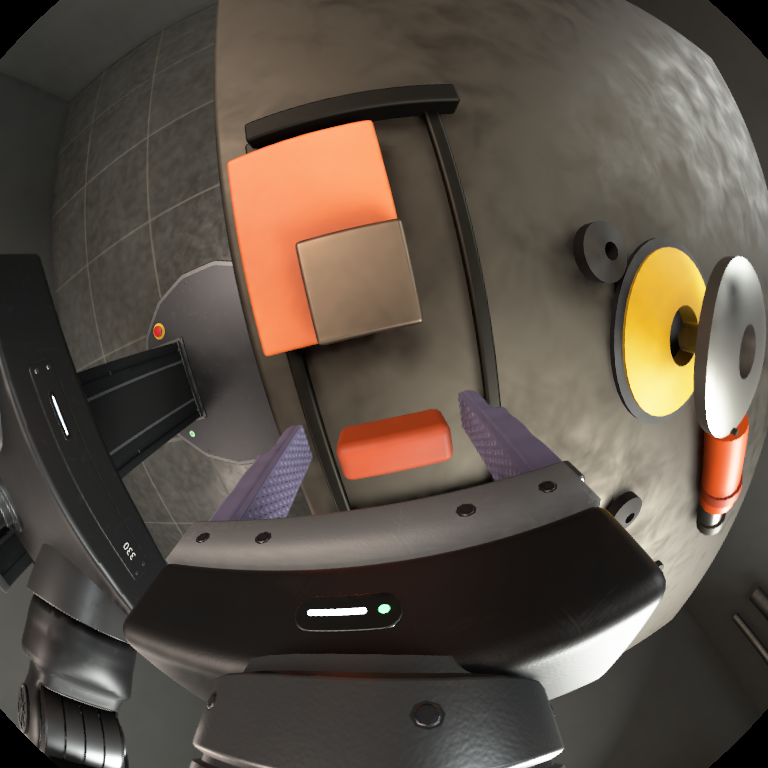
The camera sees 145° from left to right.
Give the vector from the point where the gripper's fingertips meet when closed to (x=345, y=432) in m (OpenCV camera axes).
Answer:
(-0.020, 0.000, -0.019)

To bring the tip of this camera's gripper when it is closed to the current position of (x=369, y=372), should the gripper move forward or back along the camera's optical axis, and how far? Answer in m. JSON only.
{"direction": "forward", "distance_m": 0.026}

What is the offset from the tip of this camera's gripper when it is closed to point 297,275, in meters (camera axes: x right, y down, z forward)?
(-0.051, -0.091, -0.016)

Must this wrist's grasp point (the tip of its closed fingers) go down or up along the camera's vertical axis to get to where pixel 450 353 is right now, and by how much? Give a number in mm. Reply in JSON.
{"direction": "up", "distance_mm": 48}

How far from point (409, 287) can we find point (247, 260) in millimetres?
102

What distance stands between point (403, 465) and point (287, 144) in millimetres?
207

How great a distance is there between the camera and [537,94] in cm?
14.8

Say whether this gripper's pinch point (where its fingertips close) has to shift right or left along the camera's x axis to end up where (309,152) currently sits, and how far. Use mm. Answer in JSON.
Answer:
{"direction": "left", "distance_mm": 45}

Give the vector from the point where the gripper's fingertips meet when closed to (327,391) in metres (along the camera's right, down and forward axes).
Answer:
(-0.039, -0.021, 0.028)

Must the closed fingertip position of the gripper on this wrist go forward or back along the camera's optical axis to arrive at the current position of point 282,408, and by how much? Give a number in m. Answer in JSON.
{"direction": "forward", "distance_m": 0.031}

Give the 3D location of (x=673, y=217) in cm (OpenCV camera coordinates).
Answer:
(29.5, -17.0, 17.2)

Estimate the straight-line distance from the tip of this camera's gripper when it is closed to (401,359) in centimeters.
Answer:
5.1

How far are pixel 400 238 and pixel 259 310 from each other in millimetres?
95

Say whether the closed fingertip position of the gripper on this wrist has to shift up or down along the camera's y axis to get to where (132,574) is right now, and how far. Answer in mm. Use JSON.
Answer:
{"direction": "down", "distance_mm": 152}

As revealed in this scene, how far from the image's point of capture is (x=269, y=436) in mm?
794

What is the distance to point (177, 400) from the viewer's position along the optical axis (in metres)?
0.661

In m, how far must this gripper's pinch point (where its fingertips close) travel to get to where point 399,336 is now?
0.063

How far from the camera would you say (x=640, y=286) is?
18.2cm

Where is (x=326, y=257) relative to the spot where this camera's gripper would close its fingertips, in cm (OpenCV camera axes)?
(-3.0, -9.3, -3.5)

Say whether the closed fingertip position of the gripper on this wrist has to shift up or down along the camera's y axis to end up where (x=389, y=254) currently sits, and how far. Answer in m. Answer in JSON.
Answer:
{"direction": "up", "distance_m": 0.094}
